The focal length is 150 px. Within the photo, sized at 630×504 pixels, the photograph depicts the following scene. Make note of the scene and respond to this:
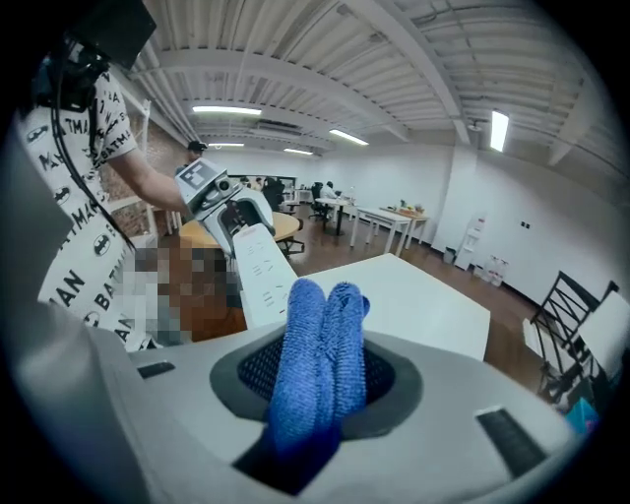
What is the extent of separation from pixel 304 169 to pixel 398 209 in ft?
13.04

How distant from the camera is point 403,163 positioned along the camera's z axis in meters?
3.35

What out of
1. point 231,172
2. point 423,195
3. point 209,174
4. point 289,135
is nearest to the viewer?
point 209,174

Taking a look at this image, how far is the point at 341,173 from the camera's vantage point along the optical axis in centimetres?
508.9

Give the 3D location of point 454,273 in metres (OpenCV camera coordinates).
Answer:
(2.636, 0.446, 2.222)

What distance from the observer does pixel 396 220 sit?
207.6cm

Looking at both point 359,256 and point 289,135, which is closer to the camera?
point 359,256

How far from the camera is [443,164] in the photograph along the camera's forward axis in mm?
2553

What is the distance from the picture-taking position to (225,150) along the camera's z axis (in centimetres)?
430.2

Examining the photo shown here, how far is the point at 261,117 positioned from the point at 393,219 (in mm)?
3628

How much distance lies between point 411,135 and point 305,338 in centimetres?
487.9

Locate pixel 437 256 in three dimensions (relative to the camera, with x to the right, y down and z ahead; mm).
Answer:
(2787, 151, 2867)

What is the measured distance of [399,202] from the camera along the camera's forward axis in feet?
12.11

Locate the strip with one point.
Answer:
(258, 271)

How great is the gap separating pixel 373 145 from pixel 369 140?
23.7cm

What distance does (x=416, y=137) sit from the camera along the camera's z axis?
2841mm

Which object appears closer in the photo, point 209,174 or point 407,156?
point 209,174

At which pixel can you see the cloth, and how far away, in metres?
[317, 364], 0.060 metres

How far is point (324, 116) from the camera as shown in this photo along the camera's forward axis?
3043 mm
